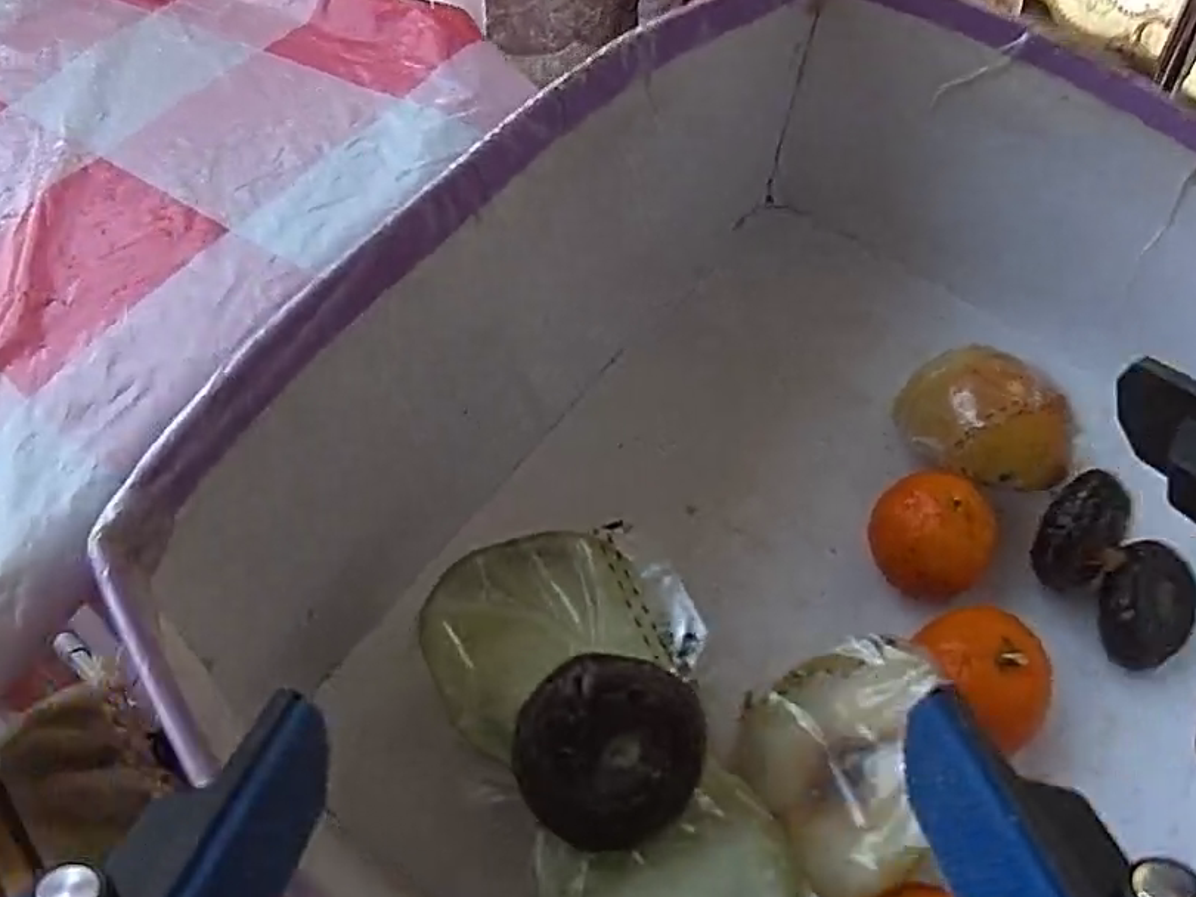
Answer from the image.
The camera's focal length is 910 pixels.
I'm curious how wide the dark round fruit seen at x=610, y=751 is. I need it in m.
Around 0.039 m, I'd say.
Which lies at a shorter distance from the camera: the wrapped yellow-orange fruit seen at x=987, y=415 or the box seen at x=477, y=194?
the box
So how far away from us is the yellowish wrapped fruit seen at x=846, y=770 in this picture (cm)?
It's 20.0 cm away.
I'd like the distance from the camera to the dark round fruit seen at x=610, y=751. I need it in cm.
I'd say 17.6 cm.
